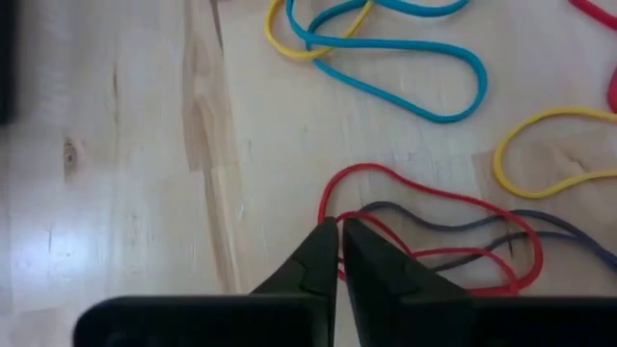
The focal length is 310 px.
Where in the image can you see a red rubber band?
(435, 208)

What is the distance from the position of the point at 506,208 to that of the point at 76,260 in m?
0.177

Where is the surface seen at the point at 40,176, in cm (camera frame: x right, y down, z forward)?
(-13.0, 0.0, 14.8)

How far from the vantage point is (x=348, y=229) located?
0.308ft

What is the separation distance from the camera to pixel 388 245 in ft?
0.268

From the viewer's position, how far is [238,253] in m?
0.124

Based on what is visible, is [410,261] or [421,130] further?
[421,130]

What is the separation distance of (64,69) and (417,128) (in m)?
0.170

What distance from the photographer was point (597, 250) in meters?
0.100

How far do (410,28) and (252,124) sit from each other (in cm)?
7.3

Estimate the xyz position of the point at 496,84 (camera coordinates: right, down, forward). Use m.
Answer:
(0.067, -0.033, 0.112)

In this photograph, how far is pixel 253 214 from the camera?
4.91 inches

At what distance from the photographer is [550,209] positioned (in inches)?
4.09

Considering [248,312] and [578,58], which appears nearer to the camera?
[248,312]

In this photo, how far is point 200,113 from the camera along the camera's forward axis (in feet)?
0.442

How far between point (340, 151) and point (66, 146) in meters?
0.131

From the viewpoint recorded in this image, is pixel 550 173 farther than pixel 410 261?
Yes

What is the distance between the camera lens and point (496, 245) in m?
0.106
